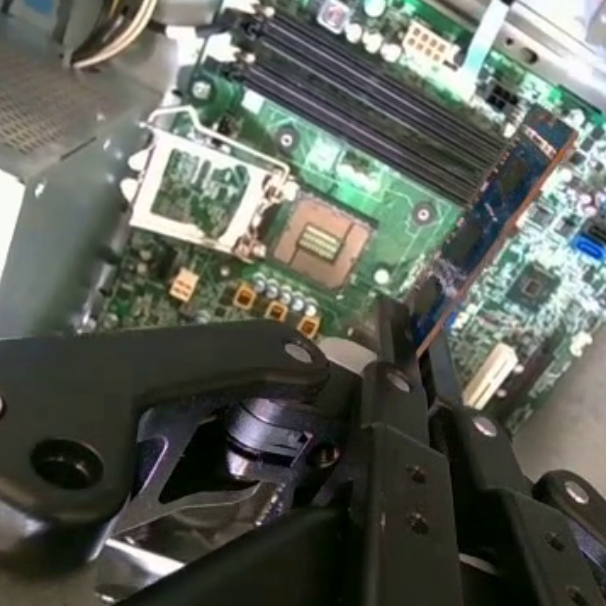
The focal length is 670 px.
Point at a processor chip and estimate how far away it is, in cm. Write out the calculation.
Pixel: (325, 240)
Edge pixels: (287, 225), (357, 260)
Apparent size = √((357 − 287)² + (260 − 225)²) = 78 px
Actual size ≈ 3.9 cm
Depth = focal length × actual size / apparent size = 670 × 3.9 / 78 = 33.5 cm
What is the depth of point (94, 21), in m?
0.295
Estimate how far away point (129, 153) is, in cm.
29.3
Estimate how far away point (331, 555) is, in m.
0.080
